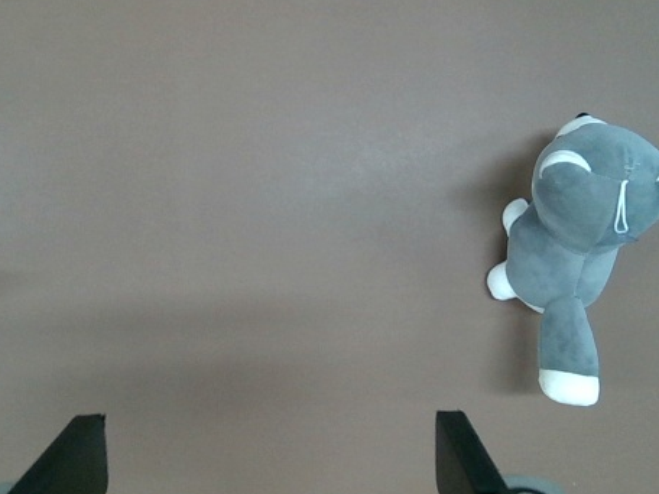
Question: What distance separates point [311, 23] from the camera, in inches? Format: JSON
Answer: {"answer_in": 23.9}

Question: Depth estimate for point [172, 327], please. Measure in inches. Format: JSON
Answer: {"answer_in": 24.3}

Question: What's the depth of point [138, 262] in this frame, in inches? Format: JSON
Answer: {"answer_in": 24.1}

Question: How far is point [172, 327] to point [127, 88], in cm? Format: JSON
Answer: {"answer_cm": 26.8}

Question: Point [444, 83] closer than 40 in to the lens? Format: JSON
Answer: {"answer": true}

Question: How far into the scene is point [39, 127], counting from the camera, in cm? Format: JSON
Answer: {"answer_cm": 59.7}

